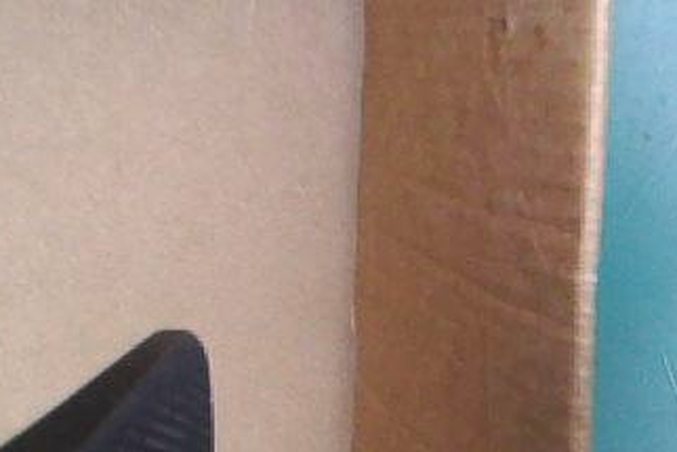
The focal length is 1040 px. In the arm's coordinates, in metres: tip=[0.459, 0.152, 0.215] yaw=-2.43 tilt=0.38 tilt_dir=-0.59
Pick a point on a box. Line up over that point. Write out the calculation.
Box: at (211, 43)
Spot straight below the gripper: (539, 274)
Gap right in the image: about -0.080 m
Gap up in the image: about 0.053 m
Image right, in the arm's axes = (cos(yaw), sin(yaw)) = (cos(-2.43), sin(-2.43)) = (-0.757, -0.653)
Image up, in the arm's axes = (-sin(yaw), cos(yaw)) = (0.653, -0.757)
Move = gap right * image right + gap up * image up = -0.080 * (-0.757, -0.653) + 0.053 * (0.653, -0.757) = (0.095, 0.012) m
New position = tip + move = (0.459, 0.152) + (0.095, 0.012) = (0.554, 0.164) m
Length of the move = sqrt(0.095^2 + 0.012^2) = 0.096 m
Lined up to begin with (within 0.02 m)? 0.096 >= 0.02, so no
